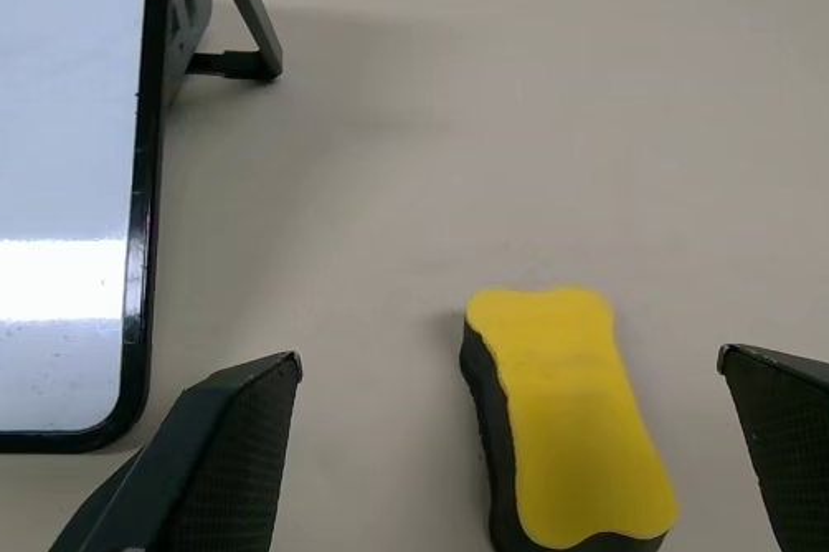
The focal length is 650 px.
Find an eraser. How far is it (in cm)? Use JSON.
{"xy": [565, 430], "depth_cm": 14.5}
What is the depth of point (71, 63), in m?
0.16
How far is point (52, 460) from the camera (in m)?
0.15
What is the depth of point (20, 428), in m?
0.15
